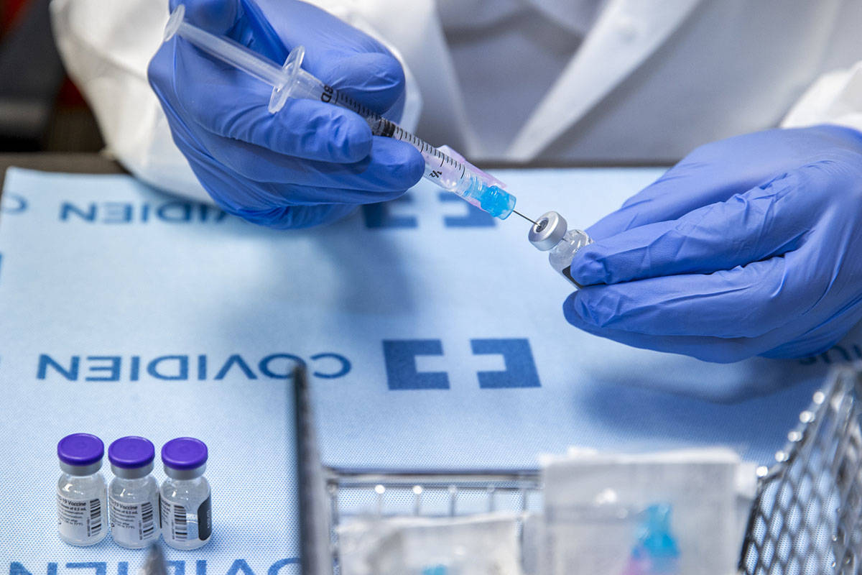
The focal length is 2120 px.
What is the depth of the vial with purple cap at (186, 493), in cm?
72.8
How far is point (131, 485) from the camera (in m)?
0.726
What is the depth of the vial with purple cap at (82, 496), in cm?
72.6
